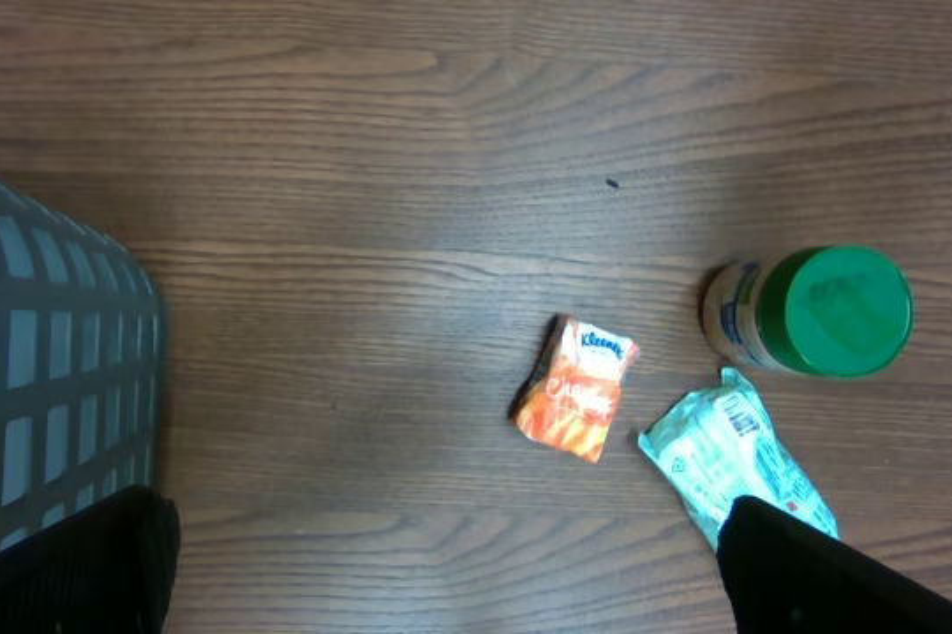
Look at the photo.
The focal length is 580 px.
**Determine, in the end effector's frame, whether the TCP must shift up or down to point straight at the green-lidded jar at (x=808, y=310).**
down

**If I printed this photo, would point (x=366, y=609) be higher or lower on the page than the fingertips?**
lower

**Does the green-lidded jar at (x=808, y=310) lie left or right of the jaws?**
right

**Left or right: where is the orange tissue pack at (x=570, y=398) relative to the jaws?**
right

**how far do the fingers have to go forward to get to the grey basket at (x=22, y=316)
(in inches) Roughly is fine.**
4 inches

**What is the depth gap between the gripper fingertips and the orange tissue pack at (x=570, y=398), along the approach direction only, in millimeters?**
202 millimeters

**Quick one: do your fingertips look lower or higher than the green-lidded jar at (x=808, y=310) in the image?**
lower

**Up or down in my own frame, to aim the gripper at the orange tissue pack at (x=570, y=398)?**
down

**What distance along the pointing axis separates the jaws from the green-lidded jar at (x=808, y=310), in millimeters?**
179 millimeters

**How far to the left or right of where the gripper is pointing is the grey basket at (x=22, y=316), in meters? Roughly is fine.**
0.14 meters left

